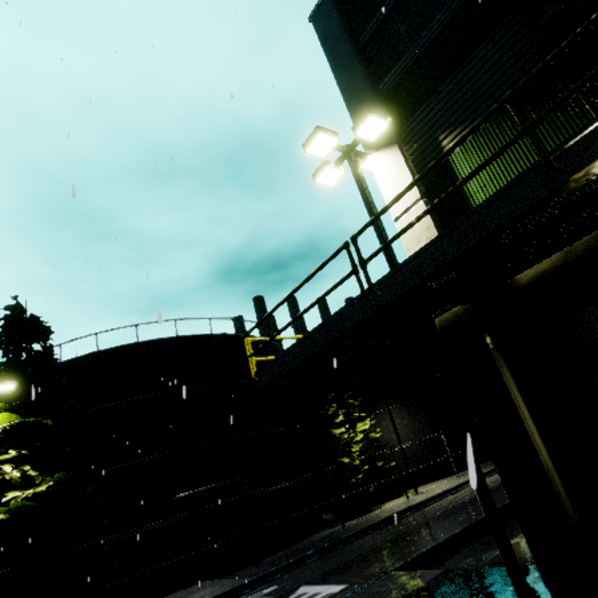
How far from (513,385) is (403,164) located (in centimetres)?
528

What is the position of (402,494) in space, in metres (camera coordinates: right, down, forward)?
(7.58, 13.94, 30.80)

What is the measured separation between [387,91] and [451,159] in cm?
286

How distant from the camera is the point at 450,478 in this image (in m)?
30.7

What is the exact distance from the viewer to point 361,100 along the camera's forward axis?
1072cm

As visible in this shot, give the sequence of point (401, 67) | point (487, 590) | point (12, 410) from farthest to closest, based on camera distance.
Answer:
point (12, 410) → point (401, 67) → point (487, 590)

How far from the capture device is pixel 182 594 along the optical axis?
62.0 feet

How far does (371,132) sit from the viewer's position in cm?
1009

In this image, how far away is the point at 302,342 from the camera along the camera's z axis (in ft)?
26.2

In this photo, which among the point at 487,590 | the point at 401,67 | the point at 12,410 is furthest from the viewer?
the point at 12,410

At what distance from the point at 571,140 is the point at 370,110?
6295 millimetres

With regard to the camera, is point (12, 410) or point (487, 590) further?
point (12, 410)

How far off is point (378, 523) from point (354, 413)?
11.8m

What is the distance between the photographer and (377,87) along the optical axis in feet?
34.5

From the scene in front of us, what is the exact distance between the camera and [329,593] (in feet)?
40.8

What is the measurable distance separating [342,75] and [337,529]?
22.8 metres

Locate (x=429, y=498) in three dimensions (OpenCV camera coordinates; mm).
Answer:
(7081, 10627, 22884)

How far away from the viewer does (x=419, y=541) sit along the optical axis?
589 inches

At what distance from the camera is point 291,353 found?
8280mm

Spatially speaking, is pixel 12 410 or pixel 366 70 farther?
pixel 12 410

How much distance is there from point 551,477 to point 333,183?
8374 mm

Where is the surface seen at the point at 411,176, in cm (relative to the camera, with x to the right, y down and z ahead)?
(258, -278, 935)
